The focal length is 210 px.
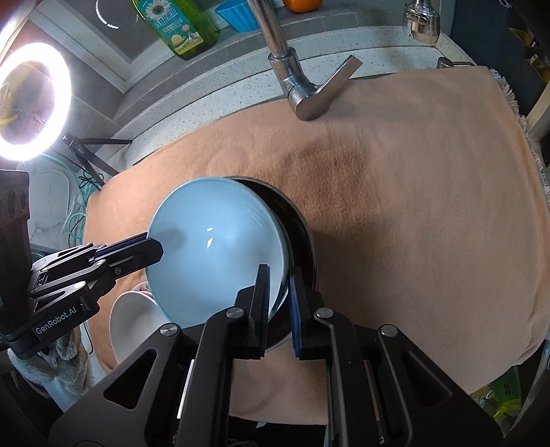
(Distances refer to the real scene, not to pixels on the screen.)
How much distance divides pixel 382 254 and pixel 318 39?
353 mm

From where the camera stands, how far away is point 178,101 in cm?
36.3

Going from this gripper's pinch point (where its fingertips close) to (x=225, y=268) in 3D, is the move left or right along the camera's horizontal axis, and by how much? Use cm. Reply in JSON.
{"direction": "left", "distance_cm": 3.9}

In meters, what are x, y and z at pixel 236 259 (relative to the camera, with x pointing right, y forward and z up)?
(-0.029, 0.151, -0.029)

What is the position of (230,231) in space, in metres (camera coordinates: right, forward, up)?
(-0.033, 0.150, -0.008)

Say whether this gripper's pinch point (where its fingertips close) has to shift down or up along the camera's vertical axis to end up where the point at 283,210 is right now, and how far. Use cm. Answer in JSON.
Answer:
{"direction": "up", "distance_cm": 4.3}

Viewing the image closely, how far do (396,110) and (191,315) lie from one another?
290 mm

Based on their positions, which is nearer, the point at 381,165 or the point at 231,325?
the point at 231,325

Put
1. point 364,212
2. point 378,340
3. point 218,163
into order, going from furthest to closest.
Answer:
point 218,163 → point 364,212 → point 378,340

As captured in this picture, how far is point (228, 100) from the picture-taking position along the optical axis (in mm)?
339

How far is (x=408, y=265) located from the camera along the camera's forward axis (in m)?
0.167

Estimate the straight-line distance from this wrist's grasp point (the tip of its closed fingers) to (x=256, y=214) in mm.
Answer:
42

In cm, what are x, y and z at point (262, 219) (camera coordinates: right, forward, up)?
(-0.8, 13.0, 0.0)

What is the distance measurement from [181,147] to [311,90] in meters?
0.215

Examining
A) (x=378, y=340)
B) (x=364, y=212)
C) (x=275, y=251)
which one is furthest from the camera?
(x=364, y=212)

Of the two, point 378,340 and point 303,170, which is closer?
point 378,340

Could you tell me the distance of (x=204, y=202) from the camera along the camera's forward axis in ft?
0.471

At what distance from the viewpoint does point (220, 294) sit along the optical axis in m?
0.149

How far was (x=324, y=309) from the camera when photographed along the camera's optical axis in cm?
7.9

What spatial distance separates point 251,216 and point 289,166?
0.110 m

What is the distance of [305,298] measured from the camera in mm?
88

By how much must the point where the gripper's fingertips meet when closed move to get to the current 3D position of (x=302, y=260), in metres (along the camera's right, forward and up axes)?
(0.016, 0.004, 0.011)

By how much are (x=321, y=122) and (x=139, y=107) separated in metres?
0.412

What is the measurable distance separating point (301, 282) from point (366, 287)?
107mm

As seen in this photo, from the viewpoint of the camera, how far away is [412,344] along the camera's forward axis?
5.5 centimetres

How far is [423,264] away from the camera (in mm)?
162

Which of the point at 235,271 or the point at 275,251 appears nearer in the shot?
the point at 275,251
